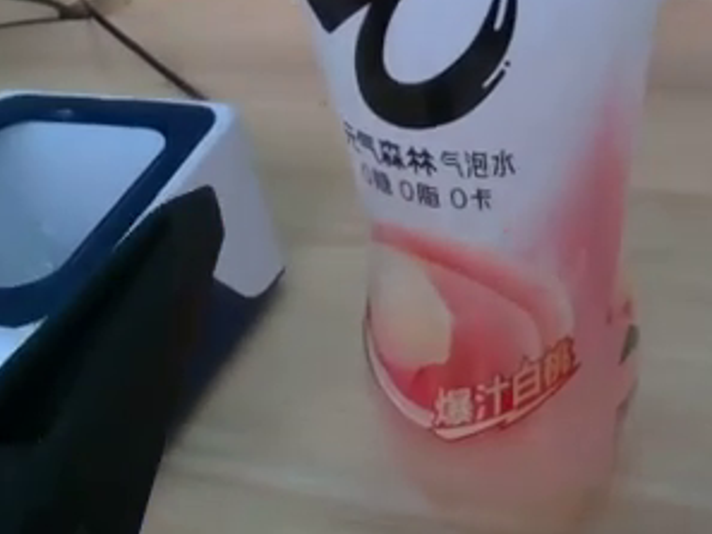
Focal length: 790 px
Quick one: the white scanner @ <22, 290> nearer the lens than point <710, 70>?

Yes.

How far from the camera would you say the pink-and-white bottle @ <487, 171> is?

0.127 metres.

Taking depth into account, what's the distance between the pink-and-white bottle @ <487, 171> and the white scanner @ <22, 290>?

0.126 metres.

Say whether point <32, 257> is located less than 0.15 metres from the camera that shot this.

No.

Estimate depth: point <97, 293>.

0.099 metres.

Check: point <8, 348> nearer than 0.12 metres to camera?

No.

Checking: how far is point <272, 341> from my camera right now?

0.268 metres.

